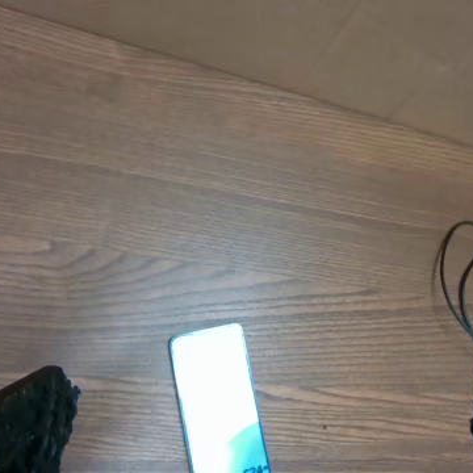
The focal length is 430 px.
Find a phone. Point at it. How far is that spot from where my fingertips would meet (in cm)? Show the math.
Where the fingertips would meet: pixel (274, 388), depth: about 9.5 cm
Phone: pixel (212, 367), depth: about 42.9 cm
Forward = object depth - fingertip depth = 42.9 - 9.5 = 33.4 cm
Right of the fingertips: about -6.6 cm
Down from the fingertips: about 9.7 cm
Total distance = sqrt(forward^2 + right^2 + down^2) = sqrt(33.4^2 + (-6.6)^2 + 9.7^2) = 35.4 cm
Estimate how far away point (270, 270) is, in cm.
49.1
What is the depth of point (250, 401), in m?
0.433
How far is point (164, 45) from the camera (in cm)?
50.6
